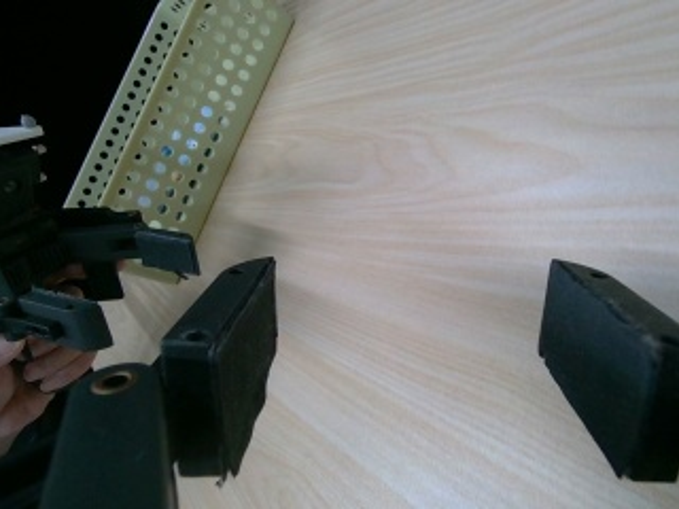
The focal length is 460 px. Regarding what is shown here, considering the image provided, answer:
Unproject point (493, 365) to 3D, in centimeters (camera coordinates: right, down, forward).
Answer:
(5.3, 3.8, 15.5)

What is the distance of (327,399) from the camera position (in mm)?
214

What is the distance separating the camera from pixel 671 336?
57 millimetres

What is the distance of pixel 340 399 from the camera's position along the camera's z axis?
207 mm

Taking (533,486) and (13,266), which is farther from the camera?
(13,266)

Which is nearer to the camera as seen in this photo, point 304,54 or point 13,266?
point 13,266

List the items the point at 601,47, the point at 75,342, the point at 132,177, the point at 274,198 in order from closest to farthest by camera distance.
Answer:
the point at 601,47 → the point at 75,342 → the point at 274,198 → the point at 132,177

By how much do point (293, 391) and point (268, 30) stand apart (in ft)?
1.060

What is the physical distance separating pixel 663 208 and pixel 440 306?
83 mm

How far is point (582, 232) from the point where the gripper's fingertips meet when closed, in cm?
7.5

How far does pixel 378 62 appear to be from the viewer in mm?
285

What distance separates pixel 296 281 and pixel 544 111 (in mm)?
159

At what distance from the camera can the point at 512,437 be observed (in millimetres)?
142

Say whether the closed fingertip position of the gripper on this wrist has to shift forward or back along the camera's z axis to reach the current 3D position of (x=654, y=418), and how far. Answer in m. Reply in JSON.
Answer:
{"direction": "back", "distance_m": 0.052}

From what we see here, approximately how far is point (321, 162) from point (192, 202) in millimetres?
159

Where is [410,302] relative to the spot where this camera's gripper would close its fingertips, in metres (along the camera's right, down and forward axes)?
(0.015, 0.014, 0.083)

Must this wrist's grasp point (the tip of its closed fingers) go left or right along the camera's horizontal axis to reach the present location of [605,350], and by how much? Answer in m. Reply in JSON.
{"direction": "right", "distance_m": 0.025}

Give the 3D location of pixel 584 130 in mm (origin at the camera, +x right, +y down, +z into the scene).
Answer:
(87, -44, 158)

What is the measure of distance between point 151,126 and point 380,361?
0.282 metres

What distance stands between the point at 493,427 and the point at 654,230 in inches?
3.09

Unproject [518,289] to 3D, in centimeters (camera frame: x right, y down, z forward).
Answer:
(6.3, 1.2, 15.8)

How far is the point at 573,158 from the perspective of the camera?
0.158 m

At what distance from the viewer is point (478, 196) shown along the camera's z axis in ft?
0.610

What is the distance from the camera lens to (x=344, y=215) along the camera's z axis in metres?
0.256

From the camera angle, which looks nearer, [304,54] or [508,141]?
[508,141]

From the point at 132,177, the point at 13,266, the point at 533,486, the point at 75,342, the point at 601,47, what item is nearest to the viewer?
the point at 533,486

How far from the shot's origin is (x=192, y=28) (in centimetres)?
37.3
